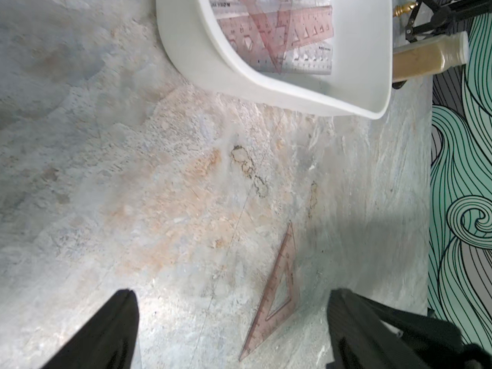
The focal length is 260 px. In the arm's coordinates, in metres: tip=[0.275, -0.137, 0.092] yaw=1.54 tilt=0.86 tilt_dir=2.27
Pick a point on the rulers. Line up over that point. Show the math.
Rulers: at (267, 3)
Going straight down, the gripper lands at: (143, 249)
Gap right in the picture ≈ 0.105 m
Gap up in the picture ≈ 0.187 m
Picture right, in the arm's axes = (cos(yaw), sin(yaw)) = (cos(1.54), sin(1.54)) = (0.031, 1.000)
Picture up, in the arm's axes = (-sin(yaw), cos(yaw)) = (-1.000, 0.031)
Move = gap right × picture right + gap up × picture up = 0.105 × (0.031, 1.000) + 0.187 × (-1.000, 0.031) = (-0.184, 0.111) m
Target = tip + move = (0.275, -0.137) + (-0.184, 0.111) = (0.091, -0.026) m
Distance to move = √((-0.184)² + 0.111²) = 0.215 m
Lined up to begin with (within 0.02 m)? 0.215 ≥ 0.02, so no
